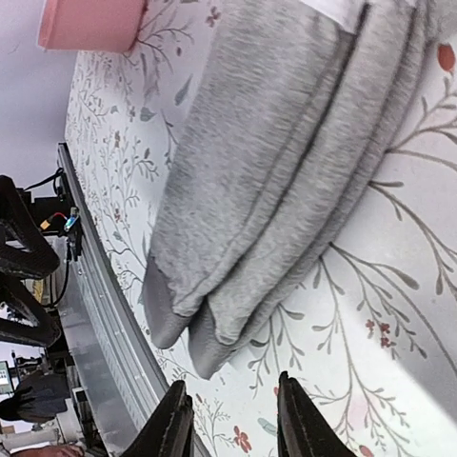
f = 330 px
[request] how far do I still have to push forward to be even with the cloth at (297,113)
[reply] 1.3 inches in the pointing direction.
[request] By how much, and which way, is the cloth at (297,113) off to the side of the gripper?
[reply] That's 0.7 inches right.
